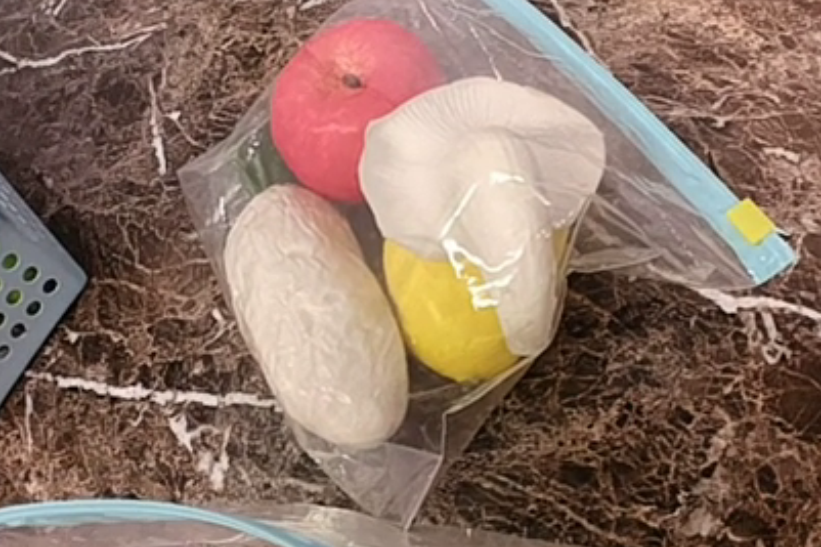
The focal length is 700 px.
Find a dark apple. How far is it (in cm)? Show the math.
Location: (363, 68)
Endpoints: (294, 173), (398, 25)
Size in the image = √((398 - 294)² + (173 - 25)²) = 181 px
Real size ≈ 7.3 cm
Distance from the camera = focal length × real size / size in the image = 700 × 7.3 / 181 = 28.2 cm
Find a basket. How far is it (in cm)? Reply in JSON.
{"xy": [11, 283], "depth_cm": 29.4}
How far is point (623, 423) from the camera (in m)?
0.247
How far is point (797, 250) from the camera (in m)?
0.254
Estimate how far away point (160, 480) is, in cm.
28.7
